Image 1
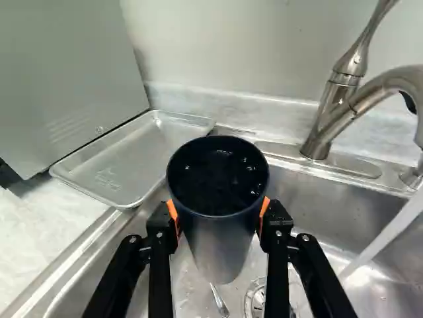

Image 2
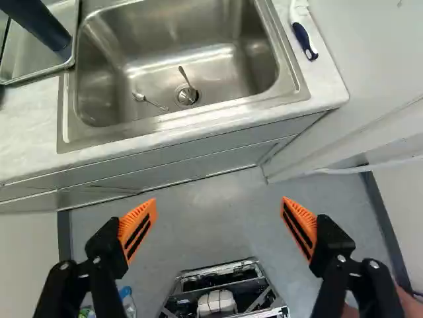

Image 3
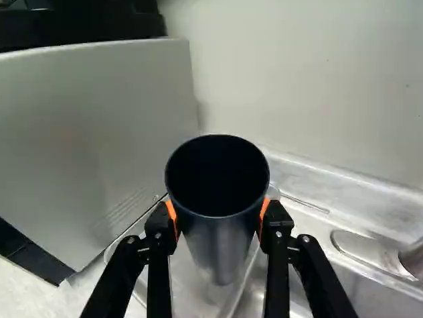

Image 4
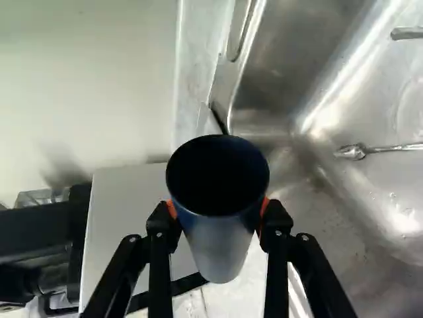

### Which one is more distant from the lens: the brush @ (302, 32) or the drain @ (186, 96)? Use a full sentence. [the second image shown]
Of the brush @ (302, 32) and the drain @ (186, 96), the one with the larger depth is the drain.

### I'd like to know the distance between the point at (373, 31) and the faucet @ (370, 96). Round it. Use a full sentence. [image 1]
The real-world distance between the point at (373, 31) and the faucet @ (370, 96) is approximately 3 inches.

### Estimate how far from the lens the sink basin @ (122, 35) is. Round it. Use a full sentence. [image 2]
The estimated depth of the sink basin @ (122, 35) from the camera is 21 inches.

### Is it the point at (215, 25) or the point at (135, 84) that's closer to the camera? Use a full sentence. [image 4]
Checking the point at (215, 25) against the point at (135, 84), the one with less depth is the point at (215, 25).

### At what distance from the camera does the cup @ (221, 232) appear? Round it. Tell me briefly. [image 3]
The cup @ (221, 232) appears at a camera distance of 4 inches.

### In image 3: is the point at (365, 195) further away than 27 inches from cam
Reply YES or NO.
NO

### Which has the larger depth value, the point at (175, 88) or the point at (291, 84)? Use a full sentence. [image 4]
Of the point at (175, 88) and the point at (291, 84), the camera is farther from the point at (175, 88).

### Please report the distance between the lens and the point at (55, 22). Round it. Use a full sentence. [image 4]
The point at (55, 22) lies at roughly 11 inches from the camera.

